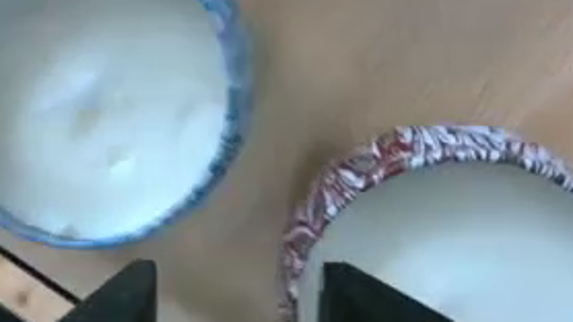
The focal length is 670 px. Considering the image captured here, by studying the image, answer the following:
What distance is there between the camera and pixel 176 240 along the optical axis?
15.3cm

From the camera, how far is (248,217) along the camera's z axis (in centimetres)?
15.2

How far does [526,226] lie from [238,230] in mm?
61

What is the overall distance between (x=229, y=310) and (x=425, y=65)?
70 mm

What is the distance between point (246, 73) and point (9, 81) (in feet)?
0.149

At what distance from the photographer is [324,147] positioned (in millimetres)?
149

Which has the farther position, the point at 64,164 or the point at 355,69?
the point at 355,69

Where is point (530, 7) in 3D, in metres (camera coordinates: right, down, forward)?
(0.048, -0.031, 0.144)

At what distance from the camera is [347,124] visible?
0.149 metres

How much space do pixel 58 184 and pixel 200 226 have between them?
38mm

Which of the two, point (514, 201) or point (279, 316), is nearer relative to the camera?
point (514, 201)

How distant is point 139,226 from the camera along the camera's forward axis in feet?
0.387

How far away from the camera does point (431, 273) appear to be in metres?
0.122

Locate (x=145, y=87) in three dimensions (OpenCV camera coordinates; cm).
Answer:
(-2.7, -1.4, 12.3)

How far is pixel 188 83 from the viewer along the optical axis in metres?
0.120

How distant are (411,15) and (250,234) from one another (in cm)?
5.8

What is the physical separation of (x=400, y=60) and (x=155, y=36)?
0.176ft

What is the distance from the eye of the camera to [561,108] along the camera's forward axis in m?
0.148

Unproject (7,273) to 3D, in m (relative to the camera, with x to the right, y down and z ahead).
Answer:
(-0.138, 0.056, 0.312)

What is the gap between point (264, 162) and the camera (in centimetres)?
14.9
